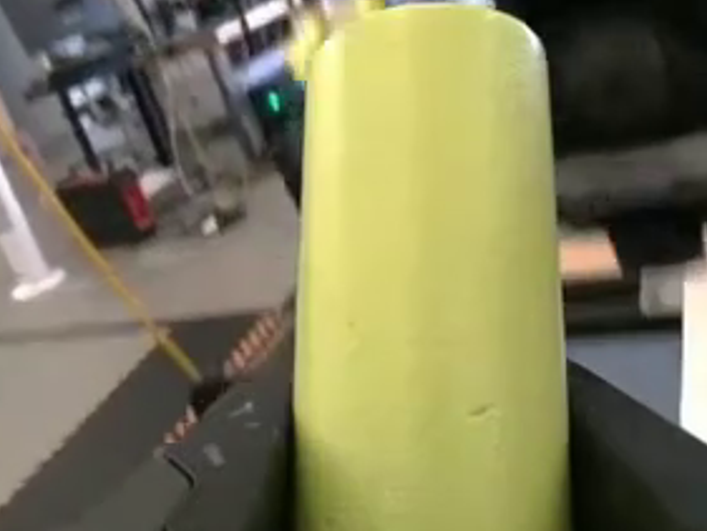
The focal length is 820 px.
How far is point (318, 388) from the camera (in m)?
0.085
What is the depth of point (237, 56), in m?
4.614
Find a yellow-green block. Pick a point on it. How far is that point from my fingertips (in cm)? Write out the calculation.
Where the fingertips would meet: at (407, 402), depth ≈ 11.0 cm
Yellow-green block: at (434, 424), depth ≈ 7.9 cm
Ahead = object depth - fingertip depth = 7.9 - 11.0 = -3.1 cm
Right of the fingertips ≈ 0.0 cm
Down from the fingertips ≈ -0.3 cm
Total distance = √(ahead² + right² + down²) = √((-3.1)² + 0.0² + (-0.3)²) = 3.1 cm
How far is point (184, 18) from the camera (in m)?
4.738
